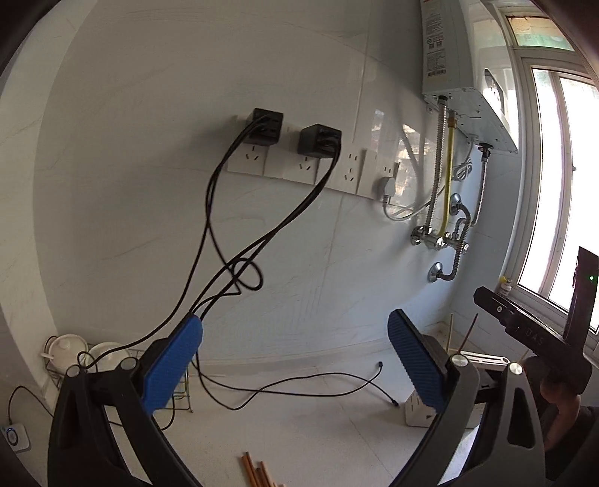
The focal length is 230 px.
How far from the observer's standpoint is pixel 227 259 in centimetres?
36.0

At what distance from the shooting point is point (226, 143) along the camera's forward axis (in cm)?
29.8

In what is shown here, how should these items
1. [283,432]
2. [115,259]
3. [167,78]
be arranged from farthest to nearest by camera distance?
[283,432]
[115,259]
[167,78]

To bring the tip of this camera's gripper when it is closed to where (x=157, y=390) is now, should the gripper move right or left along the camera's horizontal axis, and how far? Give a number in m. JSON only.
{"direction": "left", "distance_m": 0.050}

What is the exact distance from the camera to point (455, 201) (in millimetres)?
508

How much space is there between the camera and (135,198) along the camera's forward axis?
0.897ft

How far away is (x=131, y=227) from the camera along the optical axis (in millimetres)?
285

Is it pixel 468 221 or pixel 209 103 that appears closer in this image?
pixel 209 103

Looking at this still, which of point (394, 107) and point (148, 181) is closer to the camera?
point (148, 181)

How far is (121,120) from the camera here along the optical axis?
22.2 cm

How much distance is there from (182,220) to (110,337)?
0.288m

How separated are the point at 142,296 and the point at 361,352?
533 mm

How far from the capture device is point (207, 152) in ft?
0.958

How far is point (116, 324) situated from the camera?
1.037 ft

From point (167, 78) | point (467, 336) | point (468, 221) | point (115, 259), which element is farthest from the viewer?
point (468, 221)

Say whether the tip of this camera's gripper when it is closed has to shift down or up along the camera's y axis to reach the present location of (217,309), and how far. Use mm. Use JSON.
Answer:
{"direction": "down", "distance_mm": 68}

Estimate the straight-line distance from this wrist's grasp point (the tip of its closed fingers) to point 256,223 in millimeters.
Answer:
248

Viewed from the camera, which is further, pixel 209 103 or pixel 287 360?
pixel 287 360

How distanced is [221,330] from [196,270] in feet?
0.427

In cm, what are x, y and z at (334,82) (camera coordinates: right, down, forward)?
(6.6, -28.8, 31.4)

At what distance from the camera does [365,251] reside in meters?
0.456

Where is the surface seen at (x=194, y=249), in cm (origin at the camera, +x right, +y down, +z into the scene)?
(-15.8, -0.3, 33.4)

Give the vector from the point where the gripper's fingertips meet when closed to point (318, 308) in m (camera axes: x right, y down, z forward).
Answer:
(0.045, 0.083, 0.332)

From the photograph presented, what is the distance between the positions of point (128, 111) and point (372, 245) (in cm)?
50.5

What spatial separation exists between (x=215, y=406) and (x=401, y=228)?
0.530m

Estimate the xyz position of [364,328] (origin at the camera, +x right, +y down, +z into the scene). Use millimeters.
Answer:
(173, 195, 544)

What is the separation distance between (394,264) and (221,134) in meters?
0.447
